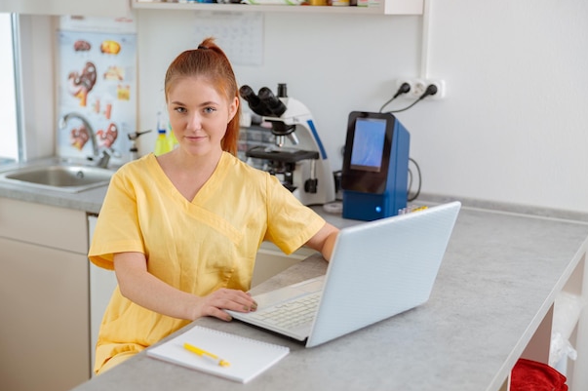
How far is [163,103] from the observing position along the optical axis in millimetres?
3193

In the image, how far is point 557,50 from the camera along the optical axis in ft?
8.31

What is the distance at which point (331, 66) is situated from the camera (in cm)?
288

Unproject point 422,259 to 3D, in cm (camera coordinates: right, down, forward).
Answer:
(27, 13, 169)

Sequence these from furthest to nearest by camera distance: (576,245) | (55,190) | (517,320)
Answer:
(55,190), (576,245), (517,320)

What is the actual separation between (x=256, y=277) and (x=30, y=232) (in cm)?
88

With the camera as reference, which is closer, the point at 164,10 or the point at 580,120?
the point at 580,120

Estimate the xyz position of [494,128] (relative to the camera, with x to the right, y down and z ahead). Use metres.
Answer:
(0.66, -0.22, 2.66)

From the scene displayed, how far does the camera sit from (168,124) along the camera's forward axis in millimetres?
3096

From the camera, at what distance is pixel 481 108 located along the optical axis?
2.67m

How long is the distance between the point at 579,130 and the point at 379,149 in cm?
64

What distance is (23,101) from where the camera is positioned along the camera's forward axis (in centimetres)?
332

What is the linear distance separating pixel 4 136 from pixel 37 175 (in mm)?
288

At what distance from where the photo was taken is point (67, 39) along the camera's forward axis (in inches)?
132

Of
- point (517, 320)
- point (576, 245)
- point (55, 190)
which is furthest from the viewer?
point (55, 190)

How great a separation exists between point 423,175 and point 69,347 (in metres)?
1.38

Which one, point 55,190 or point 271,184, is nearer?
point 271,184

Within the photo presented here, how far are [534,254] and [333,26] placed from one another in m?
1.11

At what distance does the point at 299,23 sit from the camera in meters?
2.90

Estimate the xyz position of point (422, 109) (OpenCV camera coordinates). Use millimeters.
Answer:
(439, -293, 2757)

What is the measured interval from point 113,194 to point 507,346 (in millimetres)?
935

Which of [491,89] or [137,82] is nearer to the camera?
[491,89]

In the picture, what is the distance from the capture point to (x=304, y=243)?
6.74ft
